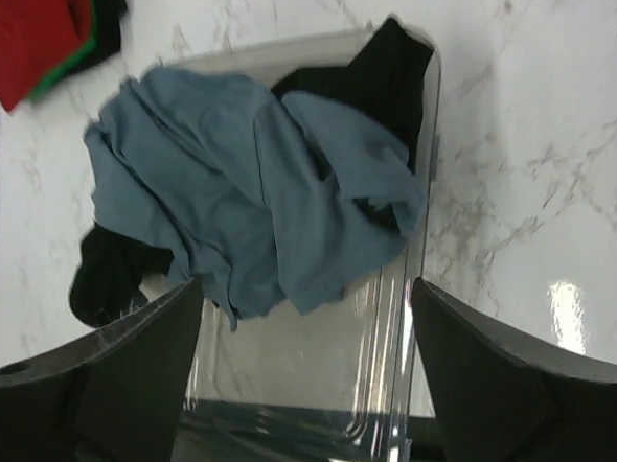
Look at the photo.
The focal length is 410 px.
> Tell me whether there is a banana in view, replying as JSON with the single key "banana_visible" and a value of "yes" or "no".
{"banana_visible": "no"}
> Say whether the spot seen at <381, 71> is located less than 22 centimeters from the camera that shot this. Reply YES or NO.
NO.
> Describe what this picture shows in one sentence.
Two dark gripper fingers reach over a clear container holding crumpled blue-grey and black fabric on a white marble-patterned surface, with something red, green and black in the top left corner.
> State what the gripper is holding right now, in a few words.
Nothing visible
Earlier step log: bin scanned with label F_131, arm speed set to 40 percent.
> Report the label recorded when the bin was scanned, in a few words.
F_131
